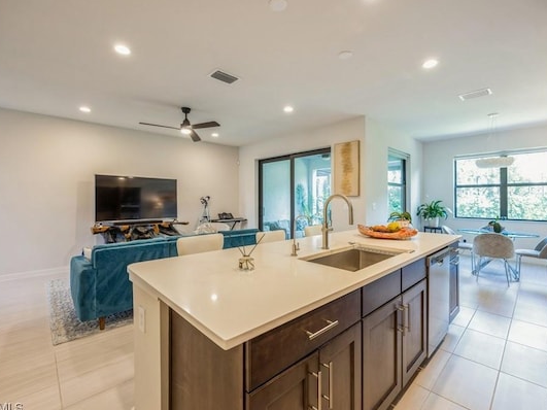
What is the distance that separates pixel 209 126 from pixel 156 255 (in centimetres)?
232

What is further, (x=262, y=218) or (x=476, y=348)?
(x=262, y=218)

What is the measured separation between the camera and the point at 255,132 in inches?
218

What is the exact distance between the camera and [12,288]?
3831 mm

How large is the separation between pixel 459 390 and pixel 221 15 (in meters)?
3.24

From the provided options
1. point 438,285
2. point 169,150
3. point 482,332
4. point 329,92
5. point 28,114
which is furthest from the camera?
point 169,150

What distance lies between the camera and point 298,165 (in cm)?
567

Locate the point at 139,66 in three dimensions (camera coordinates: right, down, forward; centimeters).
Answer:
(-143, -149, 278)

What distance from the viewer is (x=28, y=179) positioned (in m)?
4.39

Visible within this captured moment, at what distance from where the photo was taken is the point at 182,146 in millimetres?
6061

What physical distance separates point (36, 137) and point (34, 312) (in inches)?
119

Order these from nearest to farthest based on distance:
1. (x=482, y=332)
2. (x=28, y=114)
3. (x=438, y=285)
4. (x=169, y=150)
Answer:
(x=438, y=285) → (x=482, y=332) → (x=28, y=114) → (x=169, y=150)

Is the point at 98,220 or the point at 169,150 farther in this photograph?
the point at 169,150

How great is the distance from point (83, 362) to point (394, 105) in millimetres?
4691

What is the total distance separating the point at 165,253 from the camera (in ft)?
9.59

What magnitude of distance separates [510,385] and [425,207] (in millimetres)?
4688

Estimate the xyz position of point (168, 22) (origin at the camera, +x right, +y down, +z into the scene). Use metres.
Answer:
(-0.84, -1.47, 2.06)

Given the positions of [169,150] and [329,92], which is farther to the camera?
[169,150]

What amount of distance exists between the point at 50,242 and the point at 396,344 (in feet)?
18.1

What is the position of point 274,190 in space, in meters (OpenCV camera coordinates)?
(0.04, -0.38, 6.35)

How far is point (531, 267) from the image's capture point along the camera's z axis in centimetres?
468

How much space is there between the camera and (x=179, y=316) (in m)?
1.12

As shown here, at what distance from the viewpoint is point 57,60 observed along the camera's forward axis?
2.67 m
